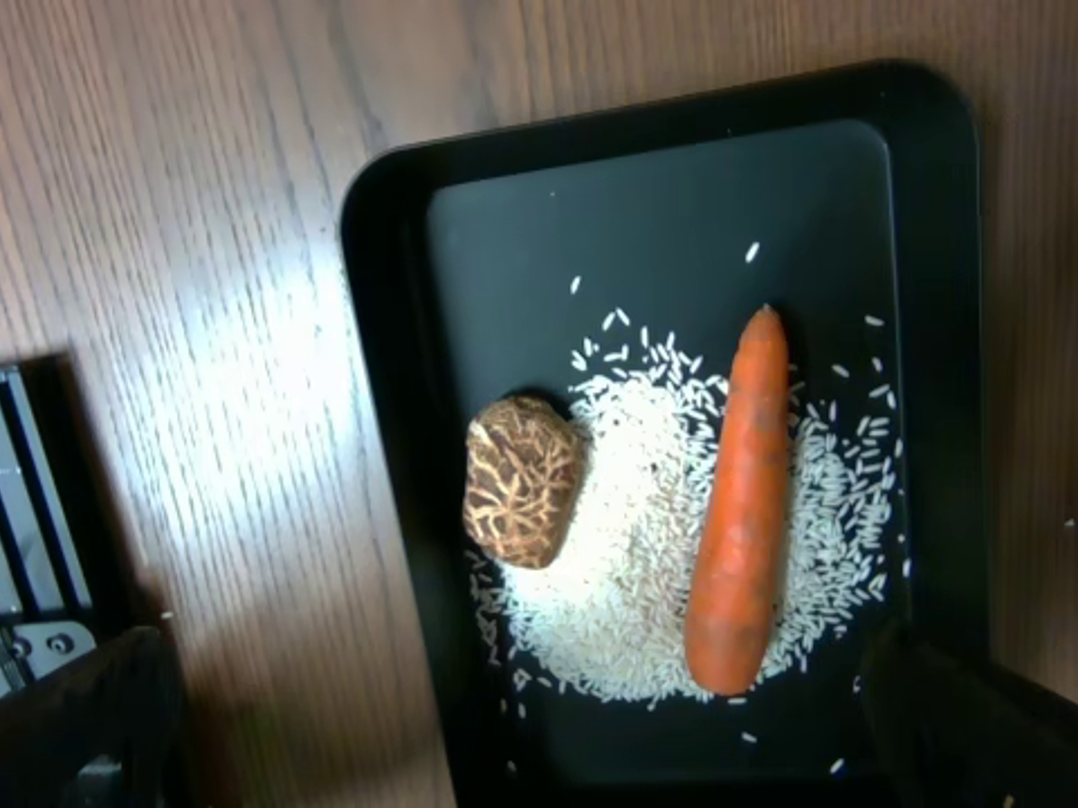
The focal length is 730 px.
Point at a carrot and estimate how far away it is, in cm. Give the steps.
Pixel: (737, 559)
Opposite edges: (715, 693), (783, 331)
Apparent size = √((783 - 715)² + (693 - 331)²) = 368 px
Actual size ≈ 12.9 cm
Distance = focal length × actual size / apparent size = 730 × 12.9 / 368 = 25.6 cm
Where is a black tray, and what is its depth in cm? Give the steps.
Pixel: (818, 167)
Opposite edges: (400, 515), (979, 411)
Apparent size = √((979 - 400)² + (515 - 411)²) = 588 px
Actual size ≈ 18.8 cm
Distance = focal length × actual size / apparent size = 730 × 18.8 / 588 = 23.3 cm
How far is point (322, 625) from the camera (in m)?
0.312
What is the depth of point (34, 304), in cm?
29.4
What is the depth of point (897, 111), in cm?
21.9
